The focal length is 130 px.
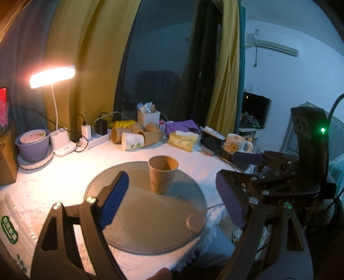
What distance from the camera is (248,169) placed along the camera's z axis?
1.575 ft

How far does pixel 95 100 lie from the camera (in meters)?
0.498

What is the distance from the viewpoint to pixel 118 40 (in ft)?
1.348

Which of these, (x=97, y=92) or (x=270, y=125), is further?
(x=270, y=125)

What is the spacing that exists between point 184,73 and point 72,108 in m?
1.029

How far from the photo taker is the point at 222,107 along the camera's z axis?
3.779 feet

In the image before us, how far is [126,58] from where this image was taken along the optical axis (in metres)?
0.577

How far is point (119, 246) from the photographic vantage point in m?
0.166

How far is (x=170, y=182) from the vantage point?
0.309 m

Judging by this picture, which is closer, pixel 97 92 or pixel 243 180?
pixel 243 180

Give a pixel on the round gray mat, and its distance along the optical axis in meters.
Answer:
(137, 226), 0.220 meters

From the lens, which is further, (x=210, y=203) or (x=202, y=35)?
(x=202, y=35)

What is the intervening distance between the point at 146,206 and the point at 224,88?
1.187 metres

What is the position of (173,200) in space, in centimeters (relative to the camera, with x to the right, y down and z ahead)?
(0.7, 15.3, 30.4)

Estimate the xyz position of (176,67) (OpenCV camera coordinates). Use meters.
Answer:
(0.046, -0.616, 1.012)

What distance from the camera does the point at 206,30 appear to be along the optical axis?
3.069ft

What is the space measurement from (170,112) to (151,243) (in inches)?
43.56

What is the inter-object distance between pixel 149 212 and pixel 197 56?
1.333 m
